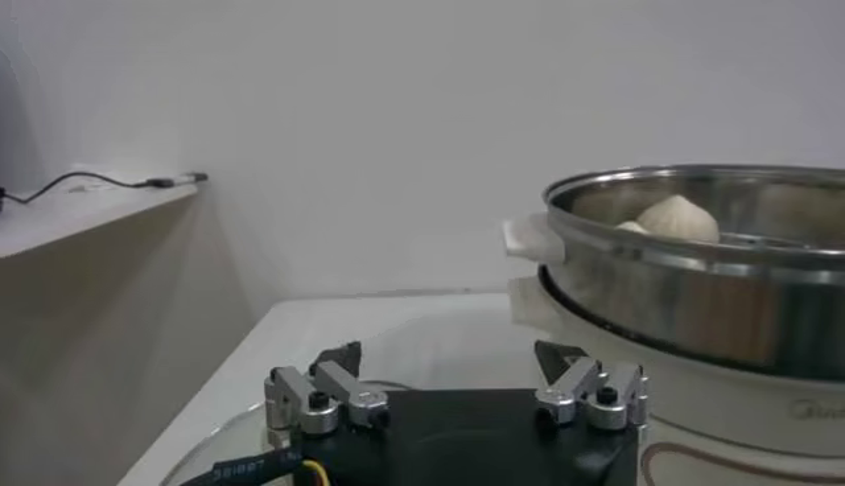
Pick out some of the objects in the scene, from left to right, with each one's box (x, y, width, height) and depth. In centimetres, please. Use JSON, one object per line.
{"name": "white electric cooker", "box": [503, 215, 342, 271], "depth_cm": 26.9}
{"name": "metal steamer pot", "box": [541, 165, 304, 215], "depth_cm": 22.8}
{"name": "white steamed bun", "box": [636, 195, 84, 48], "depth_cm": 41.3}

